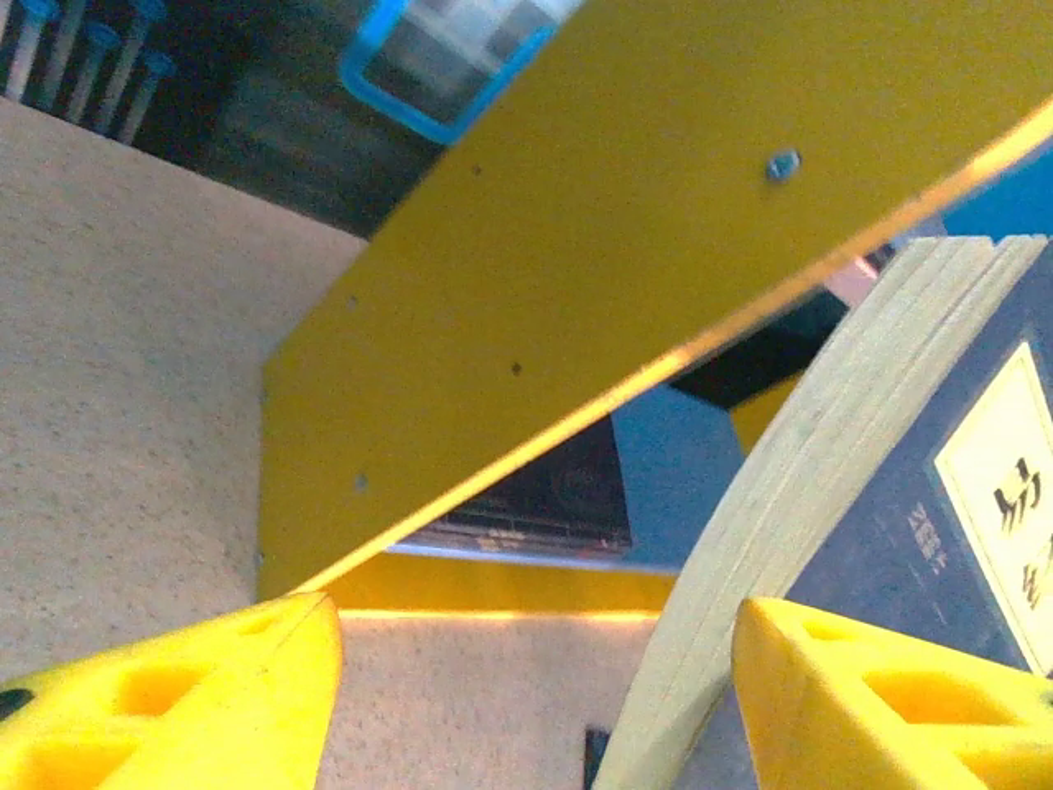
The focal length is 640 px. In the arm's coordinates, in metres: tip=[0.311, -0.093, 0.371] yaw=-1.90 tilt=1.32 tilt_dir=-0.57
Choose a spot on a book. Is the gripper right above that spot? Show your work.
Book: at (948, 371)
Going straight down, the gripper lands: below the image
Offset right in the image ~ 0.033 m
Offset up in the image ~ 0.033 m
Image right, in the arm's axes = (cos(yaw), sin(yaw)) = (cos(-1.90), sin(-1.90)) = (-0.323, -0.946)
Image up, in the arm's axes = (-sin(yaw), cos(yaw)) = (0.946, -0.323)
Move = offset right * image right + offset up * image up = 0.033 * (-0.323, -0.946) + 0.033 * (0.946, -0.323) = (0.021, -0.042) m
New position = tip + move = (0.311, -0.093) + (0.021, -0.042) = (0.332, -0.135) m
Length of the move = sqrt(0.021**2 + (-0.042)**2) = 0.047 m
Lined up (within 0.02 m)? 0.047 >= 0.02, so no
